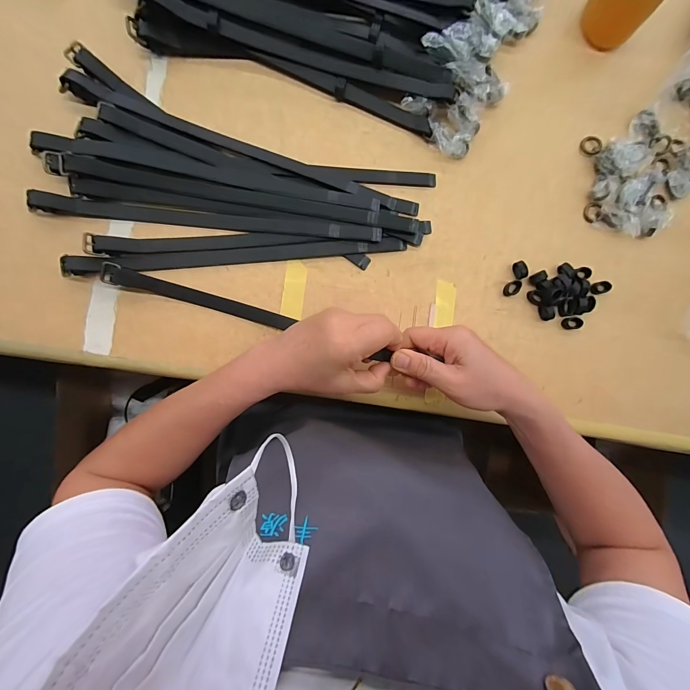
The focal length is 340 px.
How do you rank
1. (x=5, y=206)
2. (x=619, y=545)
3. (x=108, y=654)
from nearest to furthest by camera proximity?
1. (x=108, y=654)
2. (x=619, y=545)
3. (x=5, y=206)

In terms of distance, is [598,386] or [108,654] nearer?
[108,654]

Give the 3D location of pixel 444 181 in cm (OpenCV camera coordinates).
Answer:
(11.7, -19.3, 40.0)

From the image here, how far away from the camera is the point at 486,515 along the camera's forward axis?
0.852 feet

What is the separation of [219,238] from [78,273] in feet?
0.48

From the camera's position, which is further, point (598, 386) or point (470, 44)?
point (598, 386)

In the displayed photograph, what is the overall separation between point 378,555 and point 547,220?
410 mm

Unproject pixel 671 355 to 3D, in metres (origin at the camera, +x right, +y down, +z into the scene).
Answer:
(0.406, 0.013, 0.423)

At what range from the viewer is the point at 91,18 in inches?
14.45

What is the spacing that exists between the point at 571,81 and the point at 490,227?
213mm

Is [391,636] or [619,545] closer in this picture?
[391,636]

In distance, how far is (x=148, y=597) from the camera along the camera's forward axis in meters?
0.13

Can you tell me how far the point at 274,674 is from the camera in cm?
15.2

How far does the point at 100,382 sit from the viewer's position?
691mm

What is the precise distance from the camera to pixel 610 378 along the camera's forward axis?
16.49 inches

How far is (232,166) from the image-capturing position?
370 millimetres

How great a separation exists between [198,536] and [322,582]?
9.0cm

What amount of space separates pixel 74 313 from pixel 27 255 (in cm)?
7.9

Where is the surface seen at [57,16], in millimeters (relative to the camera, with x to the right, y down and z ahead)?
(-311, -356, 365)

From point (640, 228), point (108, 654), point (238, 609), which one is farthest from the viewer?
point (640, 228)

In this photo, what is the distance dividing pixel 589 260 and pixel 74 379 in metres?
0.84

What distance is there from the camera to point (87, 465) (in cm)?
31.0

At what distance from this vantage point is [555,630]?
0.20 meters
